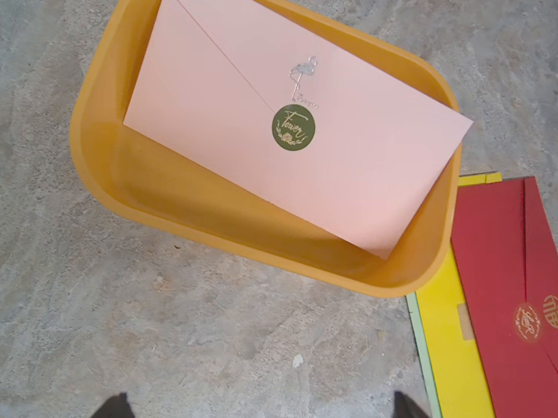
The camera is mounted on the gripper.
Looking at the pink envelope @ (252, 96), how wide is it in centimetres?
Best guess: 10.9 centimeters.
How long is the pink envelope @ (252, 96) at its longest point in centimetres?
About 21.6 centimeters.
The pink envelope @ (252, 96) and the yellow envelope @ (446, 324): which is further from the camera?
I think the yellow envelope.
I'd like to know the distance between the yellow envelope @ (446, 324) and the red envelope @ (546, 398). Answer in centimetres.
It comes to 9.9 centimeters.
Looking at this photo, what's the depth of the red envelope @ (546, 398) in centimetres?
Around 30.5 centimeters.
